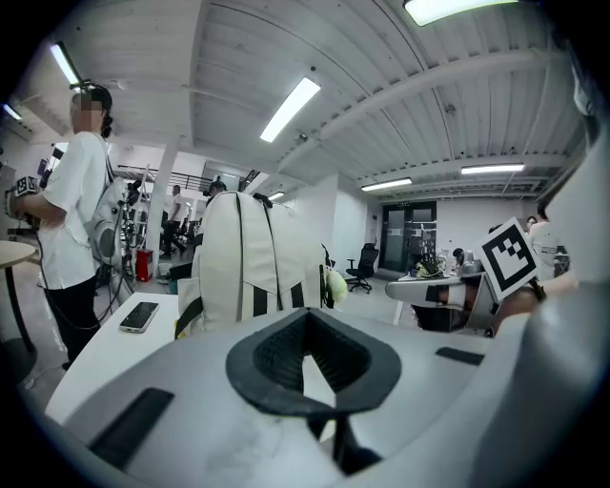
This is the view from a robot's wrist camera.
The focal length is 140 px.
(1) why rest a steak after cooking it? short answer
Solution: so the juices redistribute
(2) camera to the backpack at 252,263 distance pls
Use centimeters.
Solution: 25
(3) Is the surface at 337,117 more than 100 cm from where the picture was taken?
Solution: Yes
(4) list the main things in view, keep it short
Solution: backpack, phone, table, people, office chair, square marker, ceiling lights
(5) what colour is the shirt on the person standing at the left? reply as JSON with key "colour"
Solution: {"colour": "white"}
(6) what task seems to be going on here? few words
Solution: unclear, maybe handling the bag on the table
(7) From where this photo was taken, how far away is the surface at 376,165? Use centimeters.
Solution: 293
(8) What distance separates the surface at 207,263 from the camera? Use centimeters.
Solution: 23
